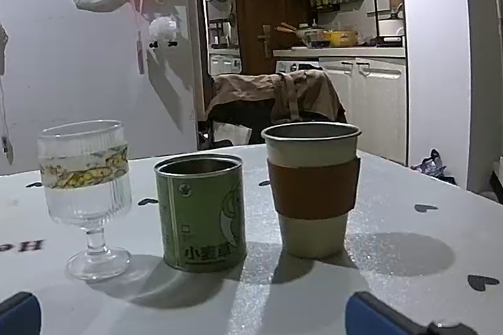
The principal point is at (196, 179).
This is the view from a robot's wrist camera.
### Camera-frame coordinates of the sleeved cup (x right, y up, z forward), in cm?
(9.0, -0.9, 36.2)

